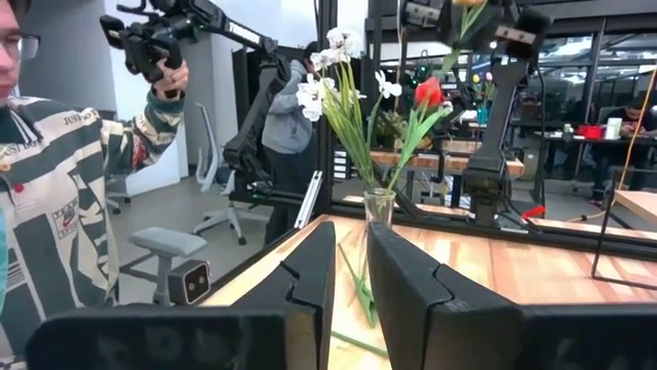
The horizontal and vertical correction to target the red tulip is 13.5 cm to the right and 0.8 cm up.
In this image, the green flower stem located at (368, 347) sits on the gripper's right.
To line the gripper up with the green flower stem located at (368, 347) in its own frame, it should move 3.4 cm to the right and 23.8 cm down.
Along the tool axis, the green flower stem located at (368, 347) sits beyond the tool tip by 17.8 cm.
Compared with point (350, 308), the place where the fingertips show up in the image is higher.
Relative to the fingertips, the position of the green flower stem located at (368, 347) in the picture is lower.
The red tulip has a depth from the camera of 48.4 cm.
